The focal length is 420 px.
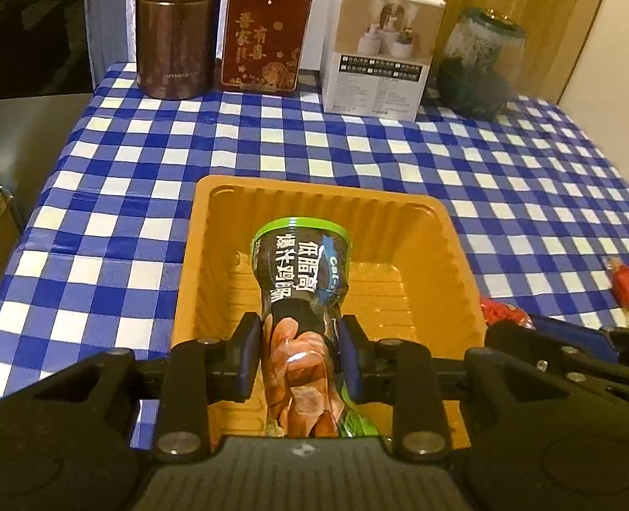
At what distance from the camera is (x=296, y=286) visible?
165mm

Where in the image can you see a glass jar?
[481,63]

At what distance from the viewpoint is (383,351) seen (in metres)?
0.105

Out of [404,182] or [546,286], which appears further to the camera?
[404,182]

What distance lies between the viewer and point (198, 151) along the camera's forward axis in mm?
454

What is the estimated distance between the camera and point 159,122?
0.479 meters

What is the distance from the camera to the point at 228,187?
0.330 metres

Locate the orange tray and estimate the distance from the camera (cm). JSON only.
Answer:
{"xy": [459, 269], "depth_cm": 31.8}

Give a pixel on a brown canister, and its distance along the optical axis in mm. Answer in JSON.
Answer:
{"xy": [178, 24], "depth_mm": 446}

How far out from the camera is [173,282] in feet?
1.101

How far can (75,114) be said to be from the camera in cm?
68.8

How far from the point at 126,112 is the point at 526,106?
2.291 feet

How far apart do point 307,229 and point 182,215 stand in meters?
0.238

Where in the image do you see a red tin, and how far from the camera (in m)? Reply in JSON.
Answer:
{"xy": [269, 35], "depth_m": 0.491}

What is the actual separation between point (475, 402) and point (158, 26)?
531 mm

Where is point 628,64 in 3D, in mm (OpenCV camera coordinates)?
(581, -332, 543)

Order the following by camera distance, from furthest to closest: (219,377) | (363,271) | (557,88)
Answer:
(557,88) → (363,271) → (219,377)

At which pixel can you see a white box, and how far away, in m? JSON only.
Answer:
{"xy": [382, 47], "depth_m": 0.484}

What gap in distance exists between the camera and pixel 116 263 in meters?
0.335

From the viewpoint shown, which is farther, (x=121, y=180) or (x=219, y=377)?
(x=121, y=180)

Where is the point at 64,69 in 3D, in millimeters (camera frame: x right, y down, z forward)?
(-464, -336, 615)

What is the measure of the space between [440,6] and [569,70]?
0.453 metres
